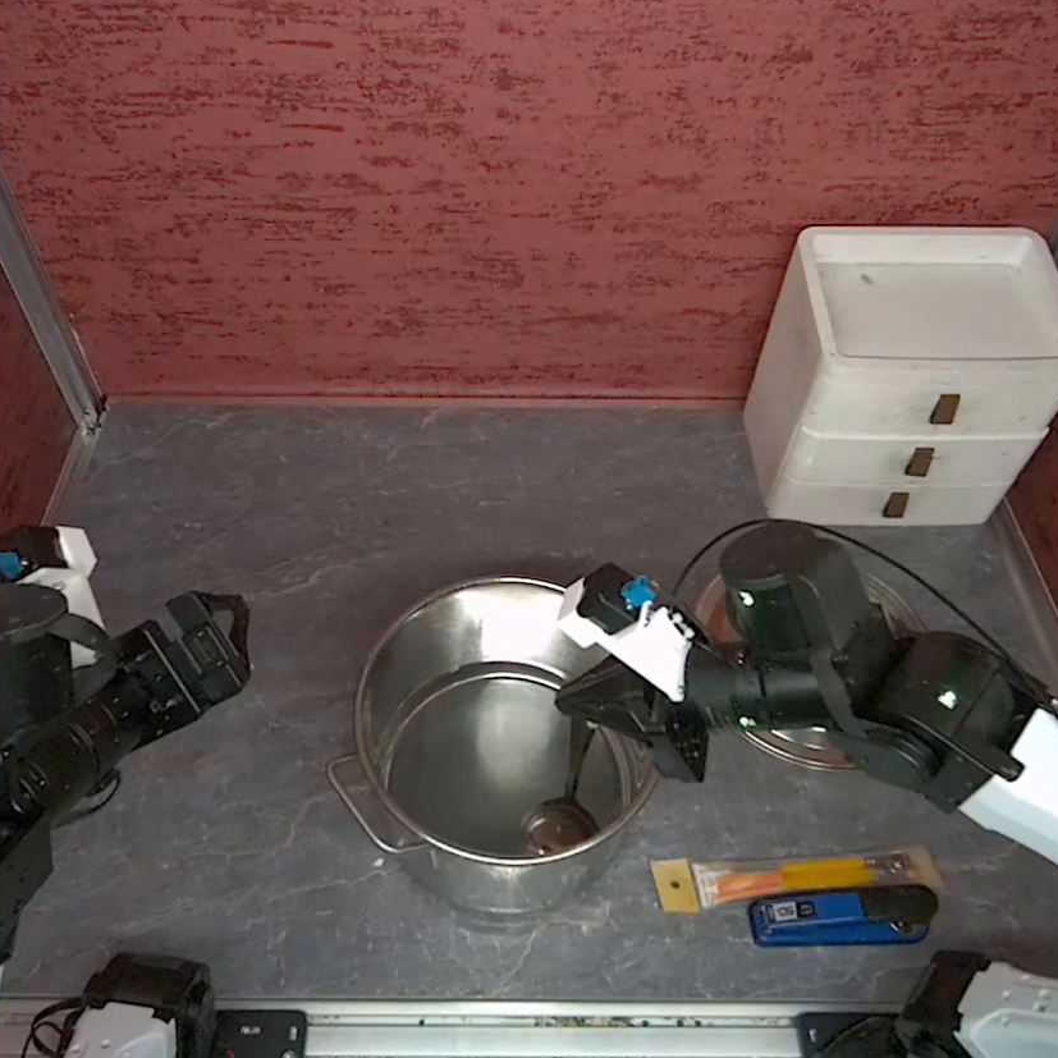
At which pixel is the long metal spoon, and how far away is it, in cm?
(284, 788), 90.5 cm
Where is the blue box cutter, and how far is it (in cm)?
(864, 914), 78.9 cm
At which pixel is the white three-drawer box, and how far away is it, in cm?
(882, 416), 98.9 cm
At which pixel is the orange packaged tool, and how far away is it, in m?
(683, 888), 0.835 m
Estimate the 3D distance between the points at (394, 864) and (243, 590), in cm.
35.5
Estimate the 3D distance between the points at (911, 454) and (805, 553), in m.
0.58
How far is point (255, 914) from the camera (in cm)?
83.2
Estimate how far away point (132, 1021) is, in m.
0.63
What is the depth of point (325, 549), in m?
1.08
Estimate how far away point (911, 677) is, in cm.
49.7
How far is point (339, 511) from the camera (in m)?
1.12
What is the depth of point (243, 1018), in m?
0.80
